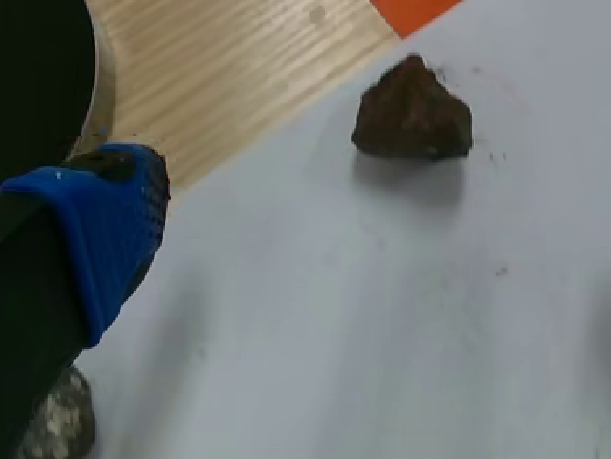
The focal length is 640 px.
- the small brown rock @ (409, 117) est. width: 2 cm
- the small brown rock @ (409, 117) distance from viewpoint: 13 cm
